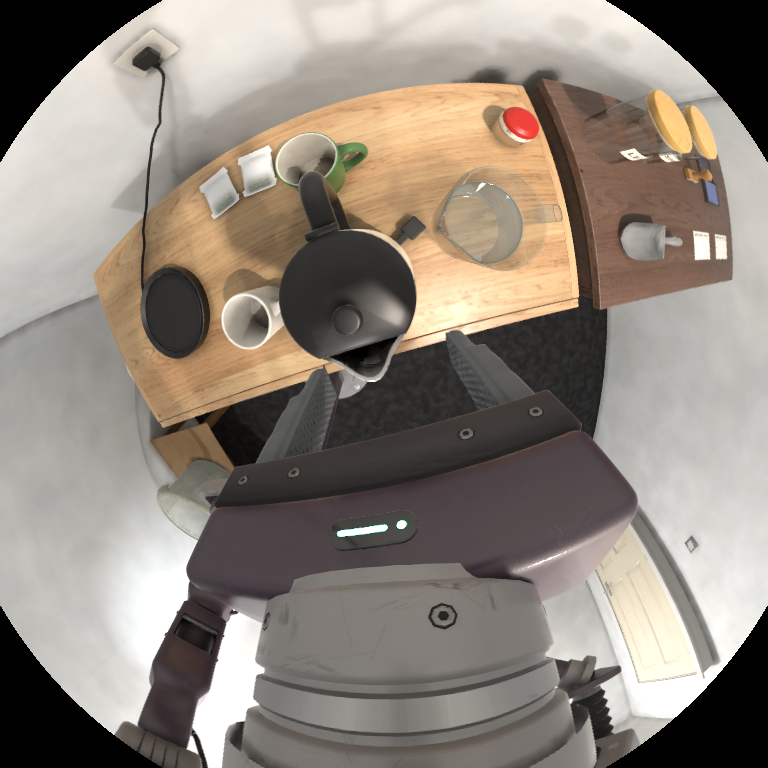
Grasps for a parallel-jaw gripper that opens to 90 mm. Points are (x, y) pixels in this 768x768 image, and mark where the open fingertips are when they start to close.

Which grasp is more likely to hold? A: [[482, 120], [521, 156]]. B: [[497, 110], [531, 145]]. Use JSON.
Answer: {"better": "B", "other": "slips"}

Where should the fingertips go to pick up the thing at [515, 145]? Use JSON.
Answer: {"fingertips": [[495, 110], [532, 146]]}

